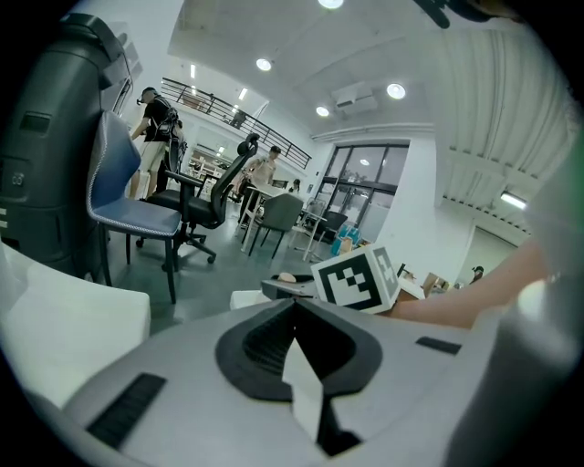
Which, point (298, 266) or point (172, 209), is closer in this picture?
point (172, 209)

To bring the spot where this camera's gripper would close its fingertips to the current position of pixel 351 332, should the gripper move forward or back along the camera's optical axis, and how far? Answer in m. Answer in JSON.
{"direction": "back", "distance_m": 0.056}

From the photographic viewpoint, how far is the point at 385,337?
4.7 cm

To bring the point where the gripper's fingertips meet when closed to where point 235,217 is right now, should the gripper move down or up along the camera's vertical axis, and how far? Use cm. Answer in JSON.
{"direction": "up", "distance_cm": 38.4}

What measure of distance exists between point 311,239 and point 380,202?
3410 mm

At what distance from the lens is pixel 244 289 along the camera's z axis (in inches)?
37.81

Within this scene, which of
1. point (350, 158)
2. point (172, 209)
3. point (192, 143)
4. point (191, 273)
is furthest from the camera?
point (350, 158)

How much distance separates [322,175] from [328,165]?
1.973 ft

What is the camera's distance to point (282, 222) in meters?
1.483

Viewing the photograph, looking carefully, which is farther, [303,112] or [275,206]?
[303,112]

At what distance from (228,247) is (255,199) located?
2.317 feet

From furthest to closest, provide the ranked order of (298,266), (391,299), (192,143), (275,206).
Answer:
(192,143), (298,266), (275,206), (391,299)

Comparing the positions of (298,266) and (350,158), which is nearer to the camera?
(298,266)

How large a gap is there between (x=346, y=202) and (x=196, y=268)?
5.248 m

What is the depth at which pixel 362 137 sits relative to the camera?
4289 mm

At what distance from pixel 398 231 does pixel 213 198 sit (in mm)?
4014

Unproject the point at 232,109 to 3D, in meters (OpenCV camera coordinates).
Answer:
(-2.343, -4.650, 3.946)

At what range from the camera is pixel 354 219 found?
477.9 centimetres

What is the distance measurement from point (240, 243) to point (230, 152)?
4.442m

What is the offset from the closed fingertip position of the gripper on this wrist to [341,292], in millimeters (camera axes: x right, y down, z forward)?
(39, 7, 16)

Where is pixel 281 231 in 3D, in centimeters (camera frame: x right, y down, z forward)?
(-14.1, -0.9, 155.7)

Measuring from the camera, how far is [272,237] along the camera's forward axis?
263.3 centimetres

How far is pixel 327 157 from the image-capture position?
5570 mm

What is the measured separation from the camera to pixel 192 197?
0.952m

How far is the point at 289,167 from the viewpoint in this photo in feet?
18.245

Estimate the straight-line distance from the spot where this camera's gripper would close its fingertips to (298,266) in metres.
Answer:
1.777

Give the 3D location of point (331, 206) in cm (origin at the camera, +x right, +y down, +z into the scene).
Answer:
(158.1, -106.6, 560.1)
